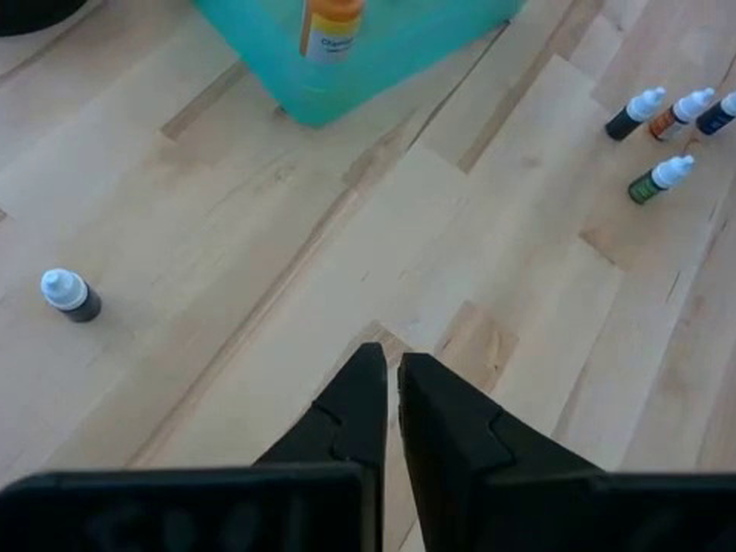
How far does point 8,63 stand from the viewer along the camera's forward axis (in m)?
0.30

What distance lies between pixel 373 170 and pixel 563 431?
0.20 metres

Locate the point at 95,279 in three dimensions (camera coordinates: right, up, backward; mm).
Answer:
(-151, -2, -268)

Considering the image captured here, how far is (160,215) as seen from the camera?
28.9 cm

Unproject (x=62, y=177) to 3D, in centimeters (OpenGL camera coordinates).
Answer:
(-17.9, 5.8, -28.3)

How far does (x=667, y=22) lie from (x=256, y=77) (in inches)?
15.08

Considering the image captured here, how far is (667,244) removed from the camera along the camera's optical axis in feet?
1.22

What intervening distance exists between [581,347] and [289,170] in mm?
221

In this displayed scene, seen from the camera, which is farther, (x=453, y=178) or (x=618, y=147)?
(x=618, y=147)

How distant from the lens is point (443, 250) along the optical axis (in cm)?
32.5

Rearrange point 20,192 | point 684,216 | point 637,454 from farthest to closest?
point 684,216 → point 637,454 → point 20,192

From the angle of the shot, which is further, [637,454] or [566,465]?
[637,454]

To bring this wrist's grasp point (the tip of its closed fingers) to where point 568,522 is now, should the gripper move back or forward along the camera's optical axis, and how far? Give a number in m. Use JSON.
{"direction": "back", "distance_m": 0.067}

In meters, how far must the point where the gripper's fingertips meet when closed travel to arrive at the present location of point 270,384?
0.18

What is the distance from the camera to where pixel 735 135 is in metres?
0.43

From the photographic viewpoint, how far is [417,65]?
0.36m

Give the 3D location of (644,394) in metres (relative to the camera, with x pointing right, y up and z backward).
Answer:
(0.178, -0.077, -0.323)

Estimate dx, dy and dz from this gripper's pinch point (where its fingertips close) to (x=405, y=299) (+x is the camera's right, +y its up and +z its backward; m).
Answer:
(0.016, 0.006, -0.198)

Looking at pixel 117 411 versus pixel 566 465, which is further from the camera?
pixel 117 411

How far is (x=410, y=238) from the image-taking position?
1.058 ft

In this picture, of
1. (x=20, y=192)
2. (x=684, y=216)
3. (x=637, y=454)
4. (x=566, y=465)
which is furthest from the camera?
(x=684, y=216)

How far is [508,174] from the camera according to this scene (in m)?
0.36

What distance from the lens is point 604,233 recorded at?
0.36 metres

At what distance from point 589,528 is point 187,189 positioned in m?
0.30

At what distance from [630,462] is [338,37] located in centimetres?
31.0

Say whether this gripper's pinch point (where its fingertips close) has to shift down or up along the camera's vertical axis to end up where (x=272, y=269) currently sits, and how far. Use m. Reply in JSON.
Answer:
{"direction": "up", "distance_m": 0.024}

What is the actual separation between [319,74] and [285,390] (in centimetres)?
18.8
